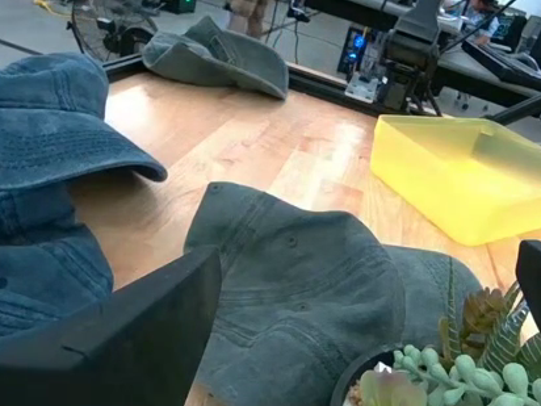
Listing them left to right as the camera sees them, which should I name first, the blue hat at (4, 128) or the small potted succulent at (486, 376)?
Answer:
the blue hat
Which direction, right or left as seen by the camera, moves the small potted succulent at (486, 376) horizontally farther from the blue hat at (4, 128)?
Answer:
right
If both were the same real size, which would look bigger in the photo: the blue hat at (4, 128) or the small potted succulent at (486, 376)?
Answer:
the small potted succulent
